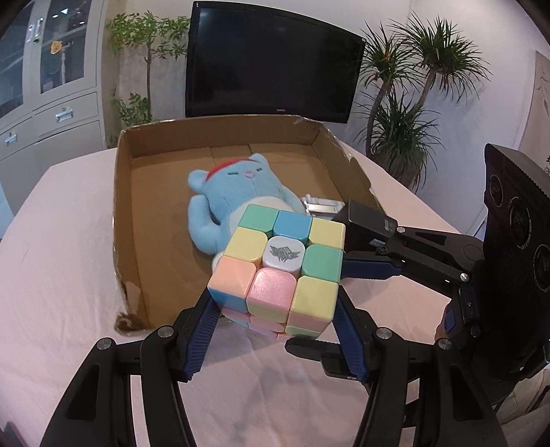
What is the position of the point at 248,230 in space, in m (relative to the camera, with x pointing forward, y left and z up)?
(0.111, 0.013, -0.004)

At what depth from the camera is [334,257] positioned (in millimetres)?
101

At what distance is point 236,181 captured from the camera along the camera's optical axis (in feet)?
0.955

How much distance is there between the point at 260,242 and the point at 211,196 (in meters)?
0.210

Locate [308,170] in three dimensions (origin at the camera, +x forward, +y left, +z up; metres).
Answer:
(0.489, -0.074, 0.118)

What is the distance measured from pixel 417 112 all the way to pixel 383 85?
0.444 meters

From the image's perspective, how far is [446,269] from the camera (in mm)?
111

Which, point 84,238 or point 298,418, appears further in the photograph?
point 84,238

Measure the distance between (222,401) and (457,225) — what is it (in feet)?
7.000

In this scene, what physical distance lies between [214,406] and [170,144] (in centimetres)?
43.9

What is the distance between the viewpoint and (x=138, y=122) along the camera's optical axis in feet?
3.500

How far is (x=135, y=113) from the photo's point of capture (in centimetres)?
102.5

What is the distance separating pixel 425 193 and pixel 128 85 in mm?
2365

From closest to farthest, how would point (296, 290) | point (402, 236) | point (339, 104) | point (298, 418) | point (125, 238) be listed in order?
point (296, 290)
point (402, 236)
point (298, 418)
point (125, 238)
point (339, 104)

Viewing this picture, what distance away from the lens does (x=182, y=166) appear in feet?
1.298

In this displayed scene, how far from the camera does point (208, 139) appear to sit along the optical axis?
42.2 centimetres

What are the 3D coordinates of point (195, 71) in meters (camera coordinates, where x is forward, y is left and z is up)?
(0.872, 0.385, 0.752)

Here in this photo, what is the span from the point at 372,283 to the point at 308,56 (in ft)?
4.118

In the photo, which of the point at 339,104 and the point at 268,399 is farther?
the point at 339,104

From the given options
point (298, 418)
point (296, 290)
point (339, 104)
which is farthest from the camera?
point (339, 104)

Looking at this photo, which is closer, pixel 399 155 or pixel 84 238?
pixel 84 238

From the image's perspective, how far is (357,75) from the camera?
120.1 centimetres

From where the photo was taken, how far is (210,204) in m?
0.298
